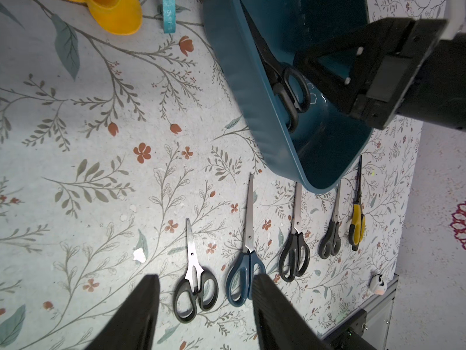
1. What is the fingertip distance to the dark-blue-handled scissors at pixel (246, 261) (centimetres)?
17cm, roughly.
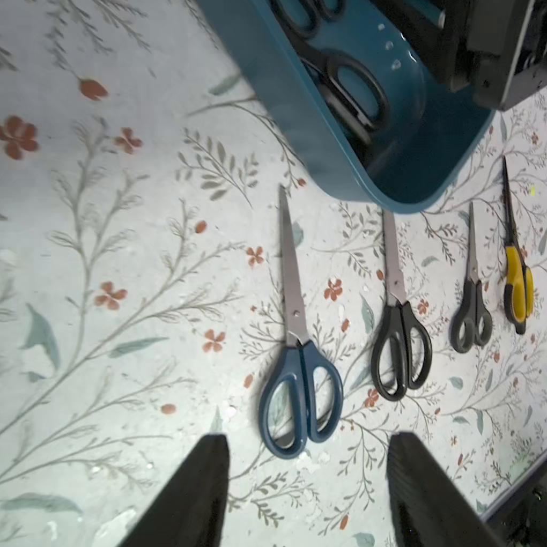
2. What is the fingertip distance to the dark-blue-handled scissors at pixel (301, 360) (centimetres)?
14cm, roughly.
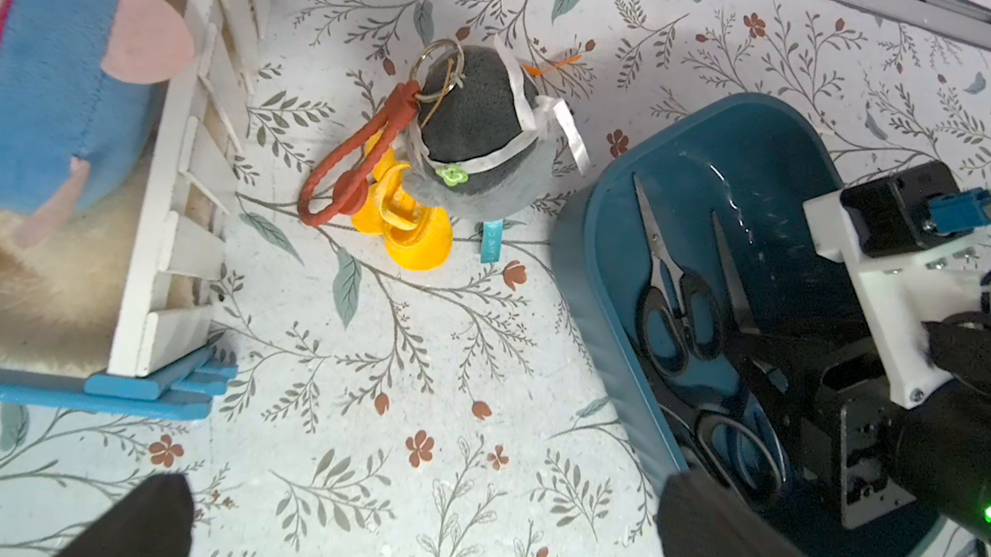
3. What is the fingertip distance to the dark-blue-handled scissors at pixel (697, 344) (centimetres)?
26cm, roughly.
